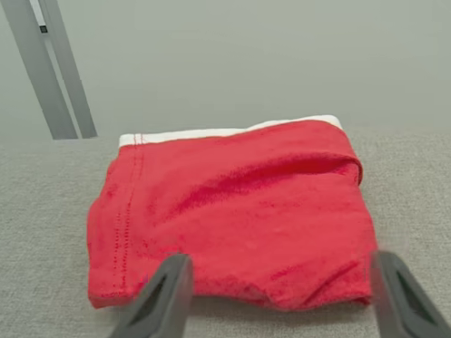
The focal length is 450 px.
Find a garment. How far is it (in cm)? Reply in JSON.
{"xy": [233, 197], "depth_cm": 27.3}
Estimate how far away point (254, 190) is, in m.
0.28
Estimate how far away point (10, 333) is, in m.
0.23
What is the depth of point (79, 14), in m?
0.65
